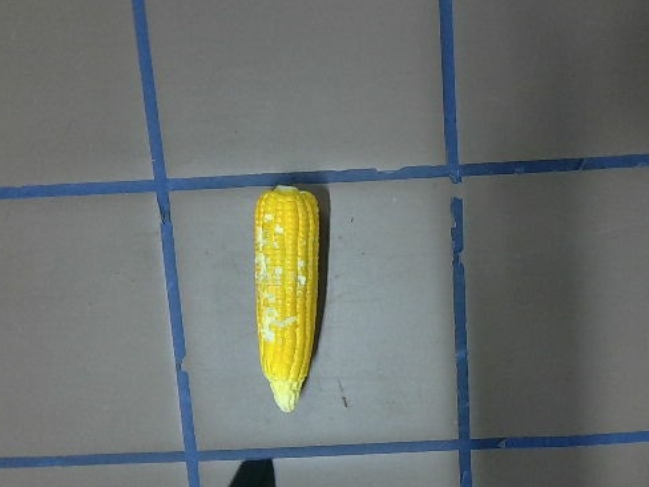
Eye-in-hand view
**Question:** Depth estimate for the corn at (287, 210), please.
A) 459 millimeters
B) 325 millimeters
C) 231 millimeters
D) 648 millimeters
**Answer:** A)

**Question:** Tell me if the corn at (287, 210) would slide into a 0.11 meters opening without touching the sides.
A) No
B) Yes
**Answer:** B)

